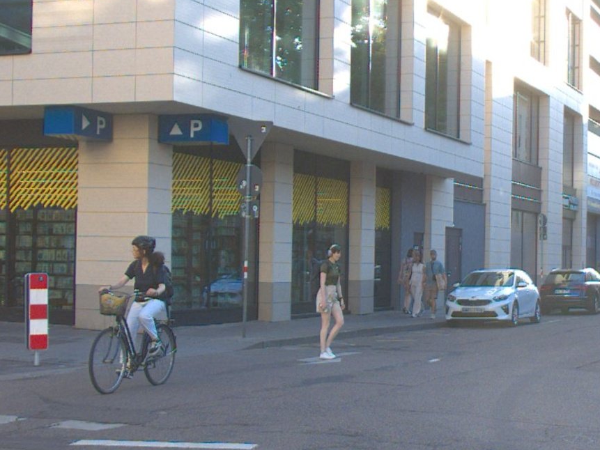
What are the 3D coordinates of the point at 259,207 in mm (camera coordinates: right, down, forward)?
(-719, -302, 20804)

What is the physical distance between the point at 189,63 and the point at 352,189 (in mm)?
10855

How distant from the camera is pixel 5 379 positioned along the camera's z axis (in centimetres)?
1450

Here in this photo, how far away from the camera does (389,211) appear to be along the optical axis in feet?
106

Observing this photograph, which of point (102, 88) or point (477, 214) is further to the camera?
point (477, 214)

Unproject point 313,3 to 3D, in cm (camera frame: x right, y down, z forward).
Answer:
(30, -464, 2499)

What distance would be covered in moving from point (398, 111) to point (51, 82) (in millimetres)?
11285

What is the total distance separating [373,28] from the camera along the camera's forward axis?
181 ft

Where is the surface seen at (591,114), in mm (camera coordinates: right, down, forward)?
(15670, -5726, 59513)

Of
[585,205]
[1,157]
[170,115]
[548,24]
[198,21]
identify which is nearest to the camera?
[198,21]

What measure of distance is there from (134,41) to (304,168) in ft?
27.8

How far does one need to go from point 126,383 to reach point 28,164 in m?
10.6

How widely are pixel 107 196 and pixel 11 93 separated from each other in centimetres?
238

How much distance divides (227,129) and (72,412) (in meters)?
10.2

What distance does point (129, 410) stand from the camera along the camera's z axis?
37.8 ft

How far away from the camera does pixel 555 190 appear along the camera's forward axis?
47.6 metres

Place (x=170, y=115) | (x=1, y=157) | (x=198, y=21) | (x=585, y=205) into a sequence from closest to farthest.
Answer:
(x=198, y=21) → (x=170, y=115) → (x=1, y=157) → (x=585, y=205)

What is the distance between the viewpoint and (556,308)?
36847 millimetres

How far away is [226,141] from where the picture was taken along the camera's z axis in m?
21.0

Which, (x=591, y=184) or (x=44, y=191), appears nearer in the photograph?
(x=44, y=191)

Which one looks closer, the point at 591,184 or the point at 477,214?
the point at 477,214

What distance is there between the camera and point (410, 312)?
3129 cm

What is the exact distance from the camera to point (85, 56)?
19927mm
